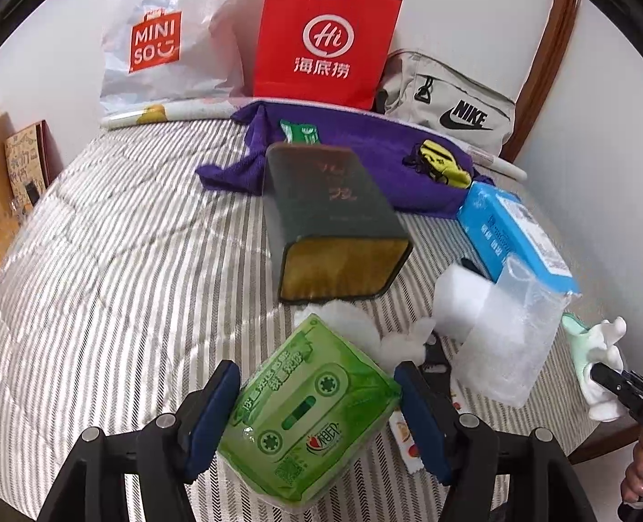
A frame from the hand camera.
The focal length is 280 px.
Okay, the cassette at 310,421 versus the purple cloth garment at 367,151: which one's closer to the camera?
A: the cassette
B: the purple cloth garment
A
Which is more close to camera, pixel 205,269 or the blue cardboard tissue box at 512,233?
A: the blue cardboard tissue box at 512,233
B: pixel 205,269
B
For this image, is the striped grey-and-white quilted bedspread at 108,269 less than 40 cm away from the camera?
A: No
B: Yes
B
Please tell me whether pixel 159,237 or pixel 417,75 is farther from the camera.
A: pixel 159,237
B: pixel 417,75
B
